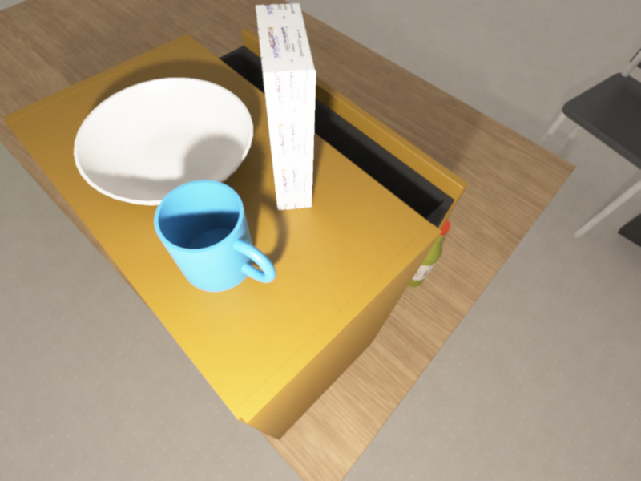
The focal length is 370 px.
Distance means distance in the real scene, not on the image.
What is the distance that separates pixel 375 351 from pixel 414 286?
0.184 m

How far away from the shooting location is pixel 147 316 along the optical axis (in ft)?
4.727

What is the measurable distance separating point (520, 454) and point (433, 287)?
2.724 feet

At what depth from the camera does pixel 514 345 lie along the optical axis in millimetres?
1441

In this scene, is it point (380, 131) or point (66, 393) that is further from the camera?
point (66, 393)

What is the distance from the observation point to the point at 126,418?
1262 millimetres

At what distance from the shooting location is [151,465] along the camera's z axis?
119.8cm

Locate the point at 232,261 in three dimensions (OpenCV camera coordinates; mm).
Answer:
(-77, 19, 323)

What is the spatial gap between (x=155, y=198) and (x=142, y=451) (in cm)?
118.2

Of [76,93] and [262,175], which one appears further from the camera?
[76,93]

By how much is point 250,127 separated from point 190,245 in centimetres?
14.6

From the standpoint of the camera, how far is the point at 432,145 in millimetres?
1109

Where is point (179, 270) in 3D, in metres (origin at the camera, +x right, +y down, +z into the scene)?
(-0.140, 0.030, 0.367)

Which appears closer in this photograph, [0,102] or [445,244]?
[445,244]

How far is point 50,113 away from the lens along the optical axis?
1.531 ft

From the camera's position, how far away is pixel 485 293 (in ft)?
5.072

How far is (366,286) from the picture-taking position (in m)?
0.366
